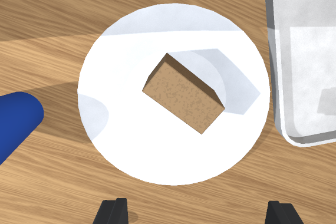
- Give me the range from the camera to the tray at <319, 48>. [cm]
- approximately 27 centimeters
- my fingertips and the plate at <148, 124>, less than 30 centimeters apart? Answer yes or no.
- yes
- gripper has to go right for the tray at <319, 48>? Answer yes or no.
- yes
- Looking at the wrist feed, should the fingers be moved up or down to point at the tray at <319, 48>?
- up
